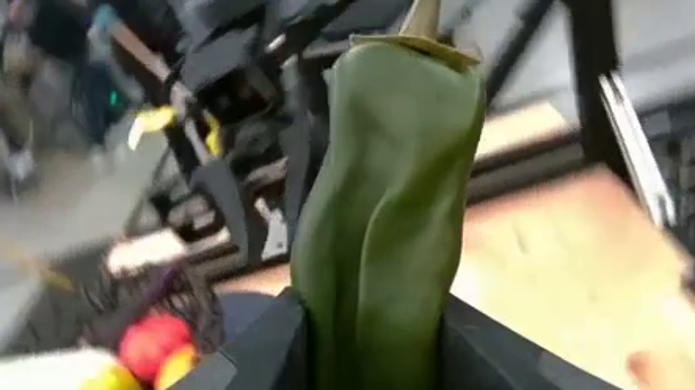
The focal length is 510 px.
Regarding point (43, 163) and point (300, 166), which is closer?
point (300, 166)

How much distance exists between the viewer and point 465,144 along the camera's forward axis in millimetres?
93

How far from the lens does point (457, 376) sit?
8.2 centimetres

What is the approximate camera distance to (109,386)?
48.1cm

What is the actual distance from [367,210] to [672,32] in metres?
2.89

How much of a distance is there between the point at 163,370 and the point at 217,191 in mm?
274

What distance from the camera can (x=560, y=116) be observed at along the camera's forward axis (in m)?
0.70

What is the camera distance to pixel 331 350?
9.1cm

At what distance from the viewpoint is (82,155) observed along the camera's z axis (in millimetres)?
4287

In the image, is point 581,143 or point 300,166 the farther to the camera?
point 581,143

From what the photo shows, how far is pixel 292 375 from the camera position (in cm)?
7.8

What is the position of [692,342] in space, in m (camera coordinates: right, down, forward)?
(0.267, 0.115, 0.402)

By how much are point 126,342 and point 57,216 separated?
338.2cm

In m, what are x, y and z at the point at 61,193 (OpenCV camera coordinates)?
(-2.189, -0.014, 3.752)

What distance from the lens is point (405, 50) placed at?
0.312 feet

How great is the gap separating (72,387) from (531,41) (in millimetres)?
578

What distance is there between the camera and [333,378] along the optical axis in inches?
3.60

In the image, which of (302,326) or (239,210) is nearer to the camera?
(302,326)

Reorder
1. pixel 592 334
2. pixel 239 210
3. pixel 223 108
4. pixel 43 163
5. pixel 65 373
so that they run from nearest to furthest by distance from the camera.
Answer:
pixel 239 210
pixel 223 108
pixel 592 334
pixel 65 373
pixel 43 163

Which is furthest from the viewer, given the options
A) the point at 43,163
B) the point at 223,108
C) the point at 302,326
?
the point at 43,163

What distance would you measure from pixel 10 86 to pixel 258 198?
14.895 ft

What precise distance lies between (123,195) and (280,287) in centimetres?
302.2

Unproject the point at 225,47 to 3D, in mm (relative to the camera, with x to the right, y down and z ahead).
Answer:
(-78, -93, 322)
